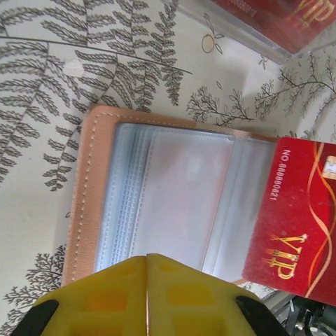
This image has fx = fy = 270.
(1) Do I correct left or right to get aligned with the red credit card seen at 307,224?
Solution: Right.
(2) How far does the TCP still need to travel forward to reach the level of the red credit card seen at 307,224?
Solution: ~38 mm.
